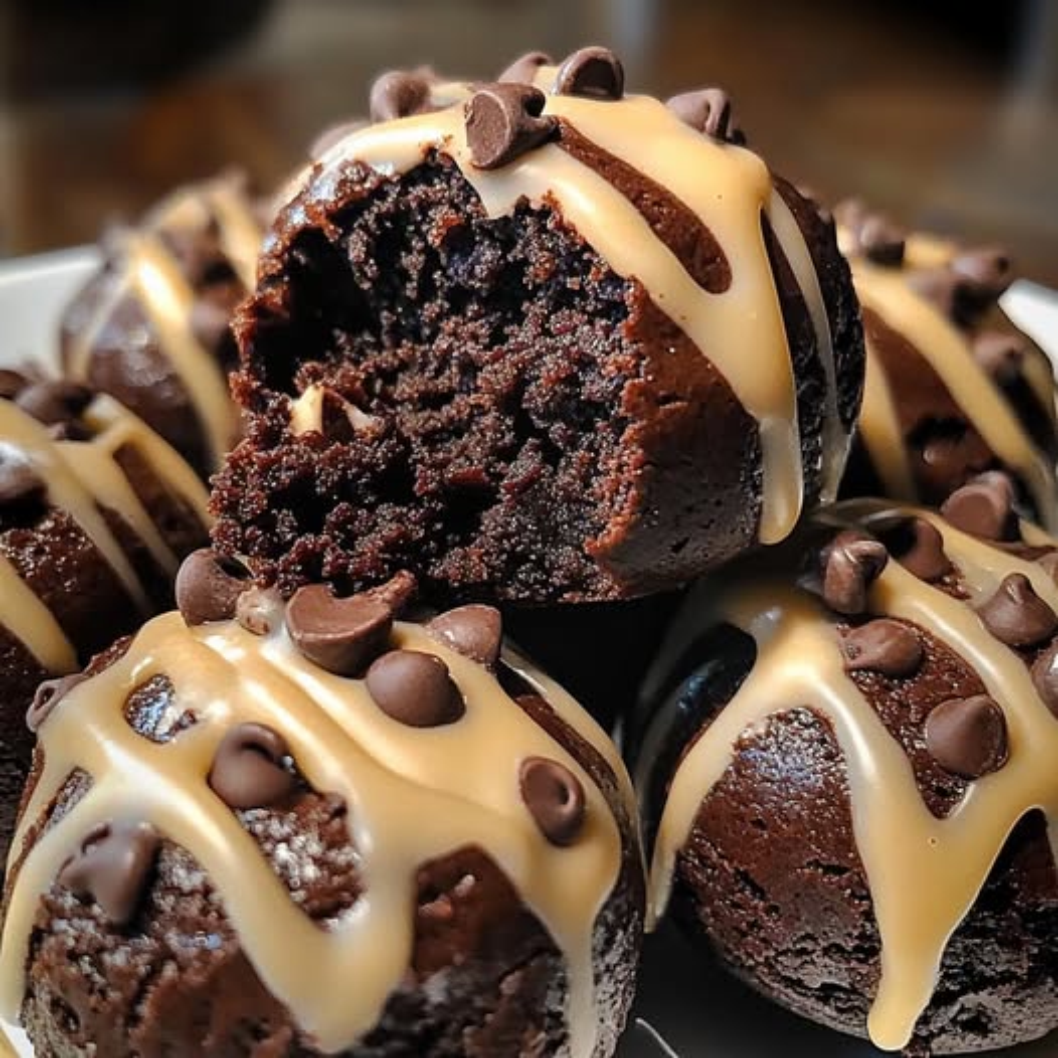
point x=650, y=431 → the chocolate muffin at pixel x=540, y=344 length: 0.016 metres
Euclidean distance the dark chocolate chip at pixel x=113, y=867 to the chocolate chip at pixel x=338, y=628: 0.028 metres
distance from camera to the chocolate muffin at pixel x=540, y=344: 0.233 metres
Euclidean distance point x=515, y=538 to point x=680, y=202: 0.035 metres
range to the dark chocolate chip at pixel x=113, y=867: 0.211 metres
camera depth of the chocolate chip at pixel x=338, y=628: 0.221 metres
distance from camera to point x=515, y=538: 0.236 metres
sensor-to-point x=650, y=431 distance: 0.224 metres
